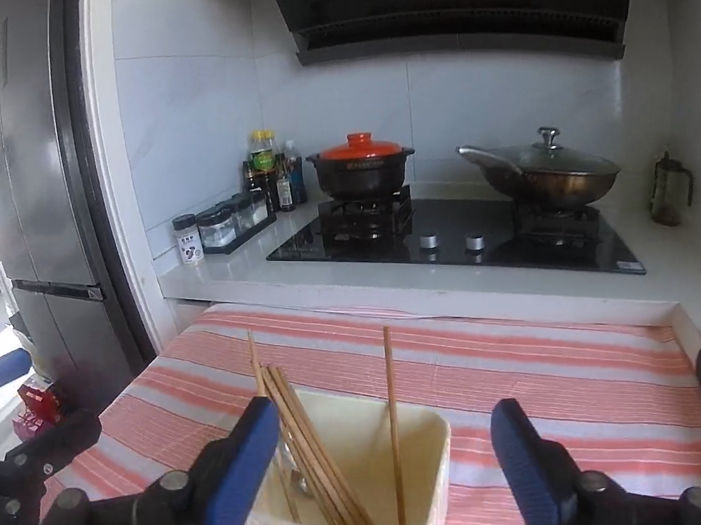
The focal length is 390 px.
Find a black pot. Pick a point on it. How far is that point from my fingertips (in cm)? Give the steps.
Where the fingertips would meet: pixel (386, 404), depth ≈ 12.9 cm
Black pot: pixel (374, 178), depth ≈ 81.4 cm
Forward = object depth - fingertip depth = 81.4 - 12.9 = 68.5 cm
Right of the fingertips ≈ -2.0 cm
Down from the fingertips ≈ -29.3 cm
Straight-line distance = sqrt(forward^2 + right^2 + down^2) = sqrt(68.5^2 + (-2.0)^2 + (-29.3)^2) = 74.5 cm
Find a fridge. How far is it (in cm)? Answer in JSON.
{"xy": [70, 266], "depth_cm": 78.3}
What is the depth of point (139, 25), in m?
0.571
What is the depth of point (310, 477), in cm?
29.9
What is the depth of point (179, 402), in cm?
49.1
